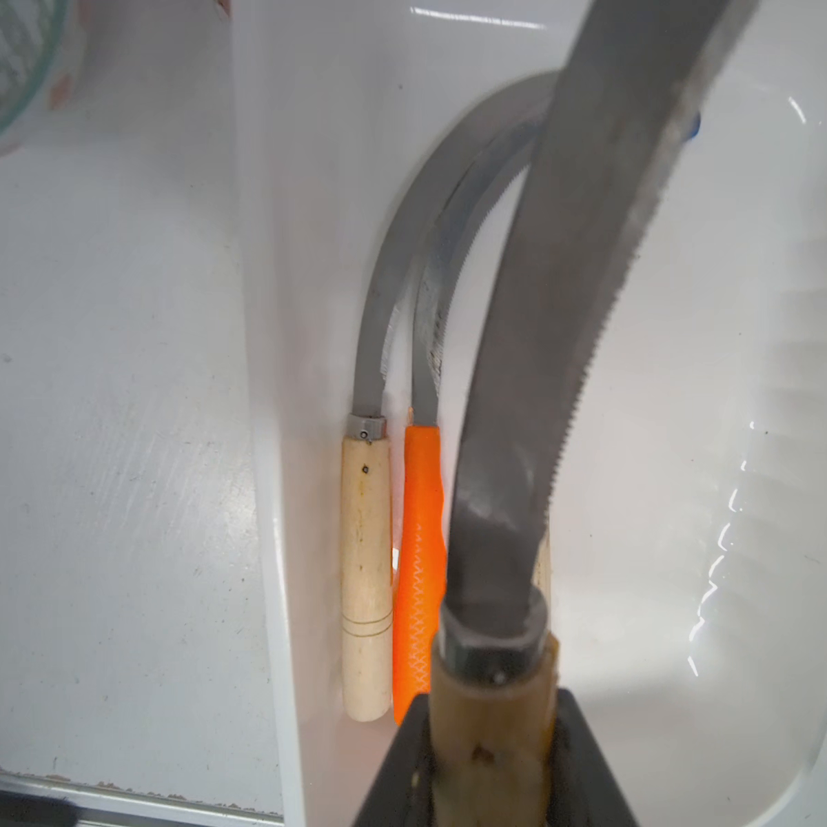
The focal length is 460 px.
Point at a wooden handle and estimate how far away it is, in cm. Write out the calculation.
Location: (365, 457)
Opposite edges: (364, 441), (368, 720)
Apparent span = sqrt((368 - 364)^2 + (720 - 441)^2) = 279 px
Actual span ≈ 13.0 cm
Depth = focal length * actual span / apparent span = 460 * 13.0 / 279 = 21.4 cm
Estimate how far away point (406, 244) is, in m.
0.192
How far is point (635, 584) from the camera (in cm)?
26.1
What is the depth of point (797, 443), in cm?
22.8
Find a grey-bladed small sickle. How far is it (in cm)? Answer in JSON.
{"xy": [507, 153], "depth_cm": 19.0}
